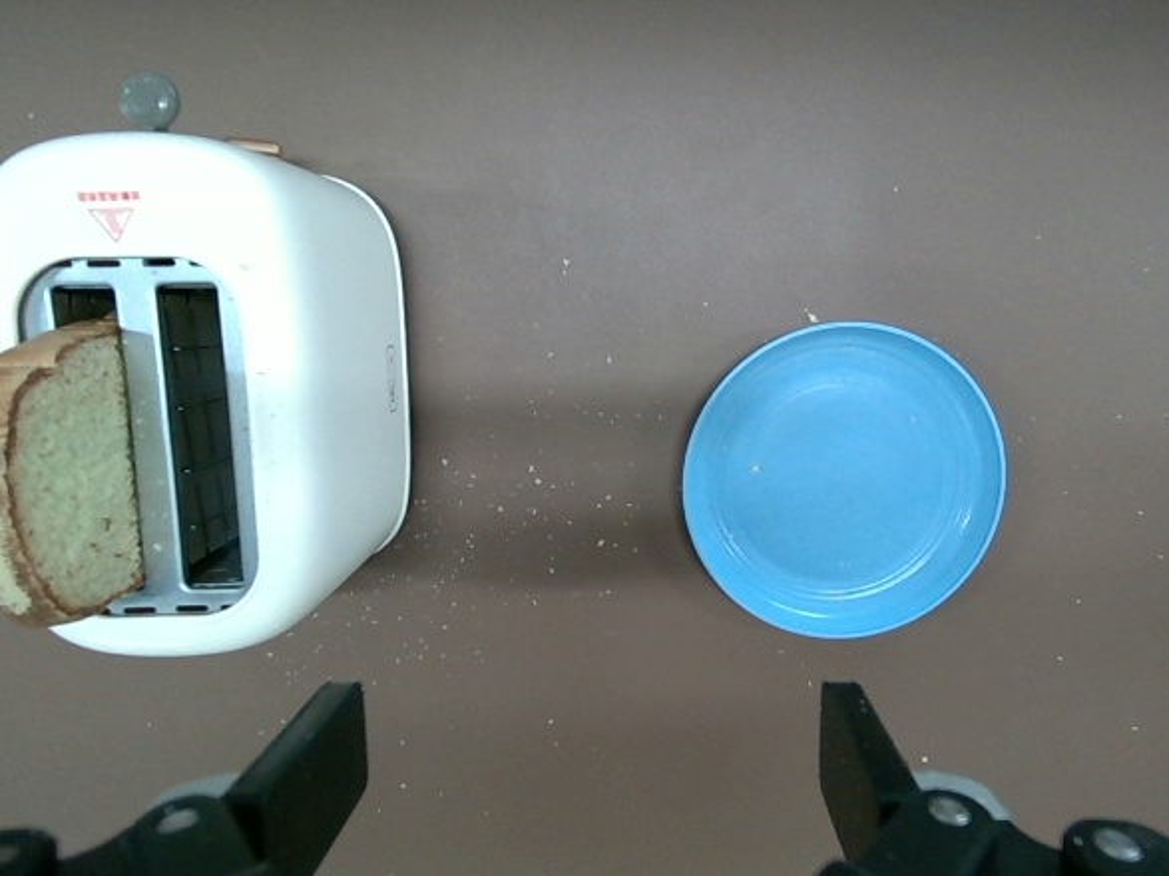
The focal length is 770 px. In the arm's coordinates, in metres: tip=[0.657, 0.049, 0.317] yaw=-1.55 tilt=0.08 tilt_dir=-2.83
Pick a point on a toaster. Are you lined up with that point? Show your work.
Toaster: at (200, 381)
Where the gripper would land: (616, 422)
Gap right in the picture ≈ -0.183 m
Gap up in the picture ≈ 0.048 m
Picture right, in the arm's axes = (cos(yaw), sin(yaw)) = (cos(-1.55), sin(-1.55)) = (0.021, -1.000)
Picture up, in the arm's axes = (-sin(yaw), cos(yaw)) = (1.000, 0.021)
Move = gap right · picture right + gap up · picture up = -0.183 · (0.021, -1.000) + 0.048 · (1.000, 0.021) = (0.044, 0.184) m
New position = tip + move = (0.657, 0.049) + (0.044, 0.184) = (0.701, 0.233) m
Distance to move = √(0.044² + 0.184²) = 0.189 m
Lined up (within 0.02 m)? 0.189 ≥ 0.02, so no
